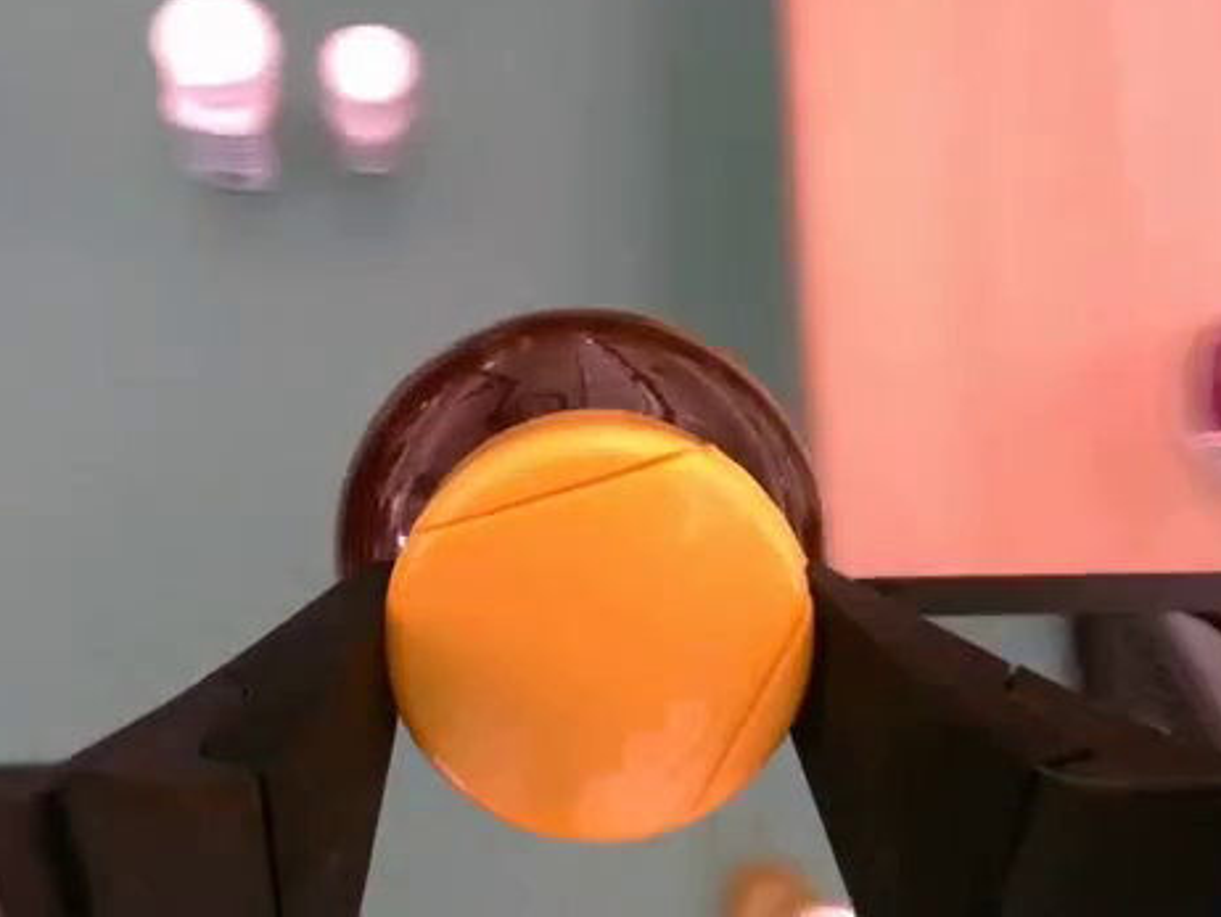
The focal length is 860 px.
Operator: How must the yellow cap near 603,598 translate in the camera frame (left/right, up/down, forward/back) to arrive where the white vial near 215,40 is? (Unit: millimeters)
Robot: 119 left / 170 up / 238 forward
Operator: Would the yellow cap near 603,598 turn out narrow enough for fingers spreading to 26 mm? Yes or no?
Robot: no
